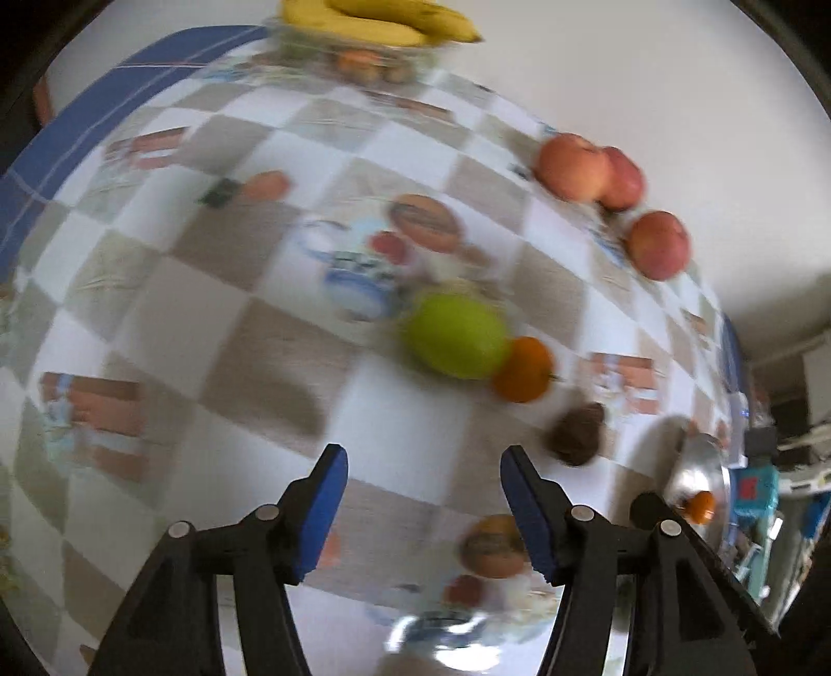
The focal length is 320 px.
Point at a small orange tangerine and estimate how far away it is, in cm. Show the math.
Location: (522, 369)
Opposite edges: (510, 402), (542, 343)
Size in pixels = sqrt((542 - 510)^2 + (402 - 343)^2) = 67 px
Actual size ≈ 3.5 cm
Distance = focal length * actual size / size in pixels = 320 * 3.5 / 67 = 16.7 cm
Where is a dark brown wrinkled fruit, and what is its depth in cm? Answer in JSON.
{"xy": [577, 434], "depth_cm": 15.8}
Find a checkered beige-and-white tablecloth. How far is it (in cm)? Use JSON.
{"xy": [249, 333], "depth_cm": 13.9}
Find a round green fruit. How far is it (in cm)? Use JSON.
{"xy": [457, 335], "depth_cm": 14.2}
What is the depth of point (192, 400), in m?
0.122
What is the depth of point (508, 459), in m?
0.107
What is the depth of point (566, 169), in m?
0.212
